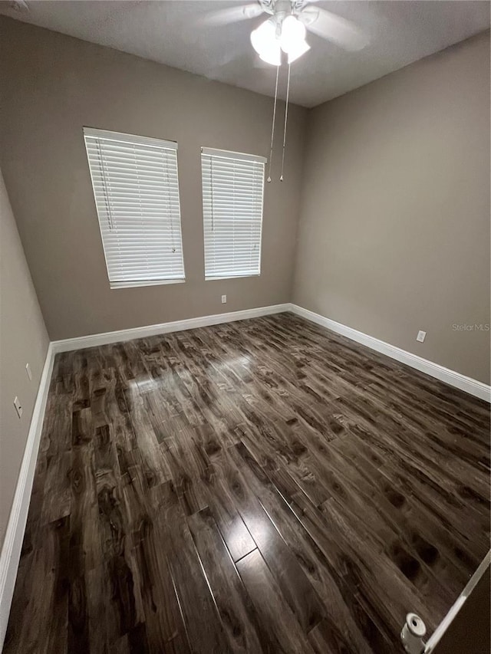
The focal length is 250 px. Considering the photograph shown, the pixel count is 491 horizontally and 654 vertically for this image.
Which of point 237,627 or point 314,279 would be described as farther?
point 314,279

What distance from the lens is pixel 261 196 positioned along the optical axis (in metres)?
3.36

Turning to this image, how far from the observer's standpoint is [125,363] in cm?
260

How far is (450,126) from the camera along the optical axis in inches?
83.2

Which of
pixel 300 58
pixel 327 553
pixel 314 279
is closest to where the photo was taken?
pixel 327 553

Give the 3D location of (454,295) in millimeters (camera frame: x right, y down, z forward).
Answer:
(1871, -282, 2281)

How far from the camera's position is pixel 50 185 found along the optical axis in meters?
2.30

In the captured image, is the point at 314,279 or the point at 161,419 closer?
the point at 161,419

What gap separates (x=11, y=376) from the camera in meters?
1.41

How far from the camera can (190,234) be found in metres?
3.04

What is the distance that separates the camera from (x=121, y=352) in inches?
110

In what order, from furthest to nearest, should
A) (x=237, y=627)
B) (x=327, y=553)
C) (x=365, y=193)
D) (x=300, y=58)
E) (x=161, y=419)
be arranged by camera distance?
(x=365, y=193) > (x=300, y=58) > (x=161, y=419) > (x=327, y=553) > (x=237, y=627)

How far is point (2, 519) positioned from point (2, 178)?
247cm

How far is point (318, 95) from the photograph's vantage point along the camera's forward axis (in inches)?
114

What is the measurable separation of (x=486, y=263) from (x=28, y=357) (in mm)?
3575

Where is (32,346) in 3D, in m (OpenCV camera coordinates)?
(-1.65, 0.15, 1.97)

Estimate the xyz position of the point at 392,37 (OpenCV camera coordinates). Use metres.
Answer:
(1.12, -2.22, 1.95)

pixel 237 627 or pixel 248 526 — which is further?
pixel 248 526

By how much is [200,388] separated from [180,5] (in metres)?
2.74

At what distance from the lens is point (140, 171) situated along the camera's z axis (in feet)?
8.56

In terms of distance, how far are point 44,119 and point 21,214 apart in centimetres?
82

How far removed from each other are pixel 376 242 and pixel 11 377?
3.31m

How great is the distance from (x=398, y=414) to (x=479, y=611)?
5.38ft
